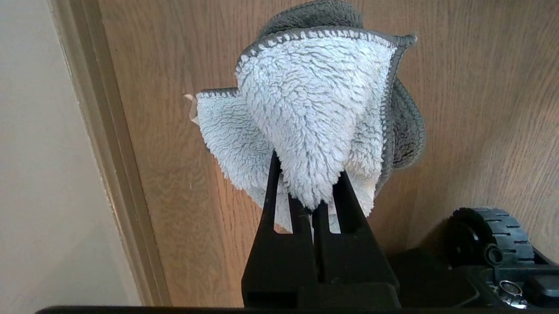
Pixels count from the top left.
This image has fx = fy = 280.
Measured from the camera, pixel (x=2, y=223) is 29.9 cm away.
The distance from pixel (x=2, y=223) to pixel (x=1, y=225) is 0.2 cm.
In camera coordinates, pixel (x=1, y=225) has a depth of 29.9 cm.
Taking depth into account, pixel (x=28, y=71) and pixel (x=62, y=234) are 20.9 cm apart.
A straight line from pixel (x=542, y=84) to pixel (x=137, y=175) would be 68.6 cm long.
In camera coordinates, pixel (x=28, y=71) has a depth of 31.6 cm.
